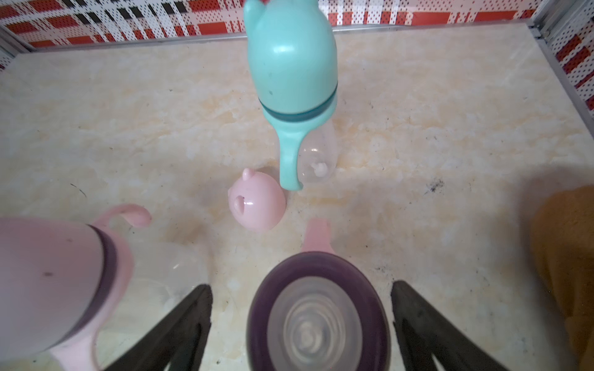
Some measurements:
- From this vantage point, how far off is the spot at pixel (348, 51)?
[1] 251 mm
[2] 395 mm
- [2]
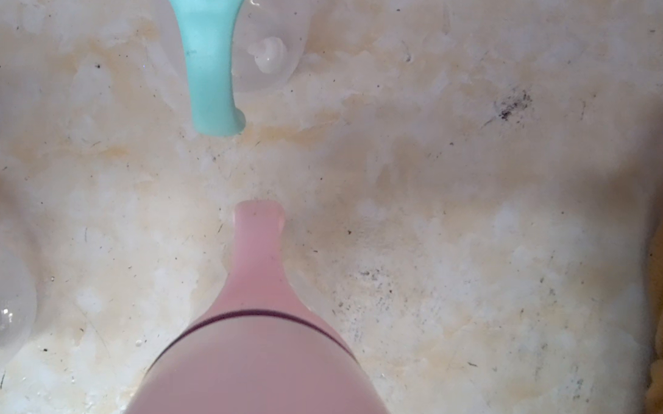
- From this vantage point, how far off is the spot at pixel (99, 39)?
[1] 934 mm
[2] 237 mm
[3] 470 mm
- [2]
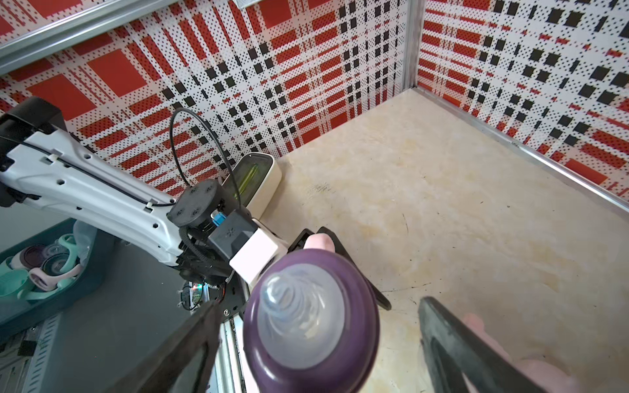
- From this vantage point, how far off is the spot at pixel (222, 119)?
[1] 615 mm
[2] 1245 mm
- [1]
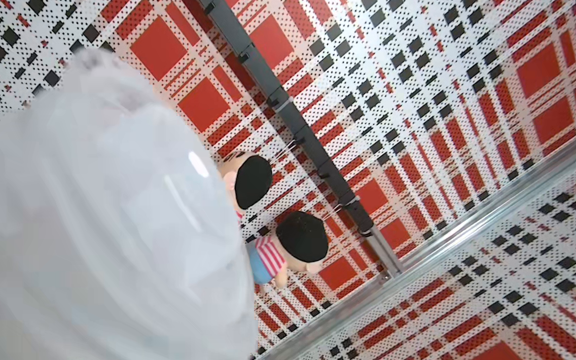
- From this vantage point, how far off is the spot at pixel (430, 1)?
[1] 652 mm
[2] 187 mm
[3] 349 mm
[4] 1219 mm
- [1]
